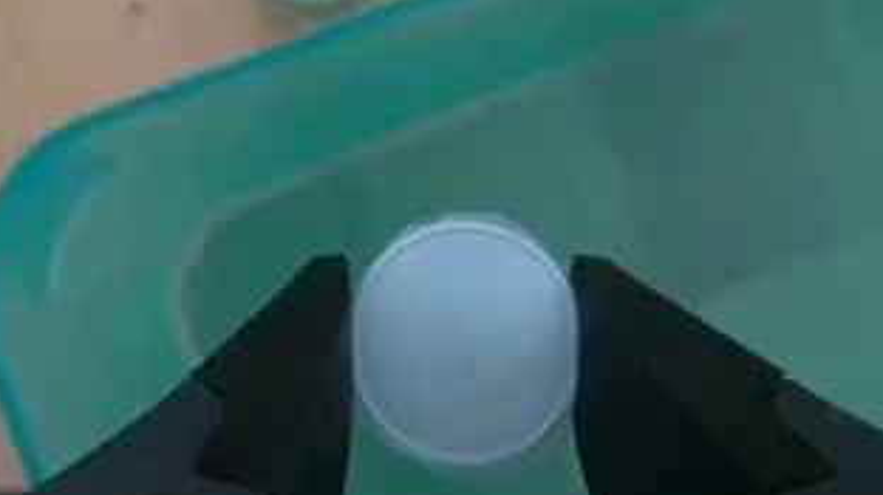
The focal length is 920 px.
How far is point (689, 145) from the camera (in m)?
0.17
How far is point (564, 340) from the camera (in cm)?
9.4
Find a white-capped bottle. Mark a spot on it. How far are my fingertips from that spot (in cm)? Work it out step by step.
Where the fingertips would meet: pixel (471, 297), depth ≈ 10.9 cm
White-capped bottle: pixel (465, 338), depth ≈ 9.4 cm
Forward = object depth - fingertip depth = 9.4 - 10.9 = -1.5 cm
Right of the fingertips ≈ -0.2 cm
Down from the fingertips ≈ 0.2 cm
Distance = √(forward² + right² + down²) = √((-1.5)² + (-0.2)² + 0.2²) = 1.5 cm
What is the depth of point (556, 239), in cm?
16.7
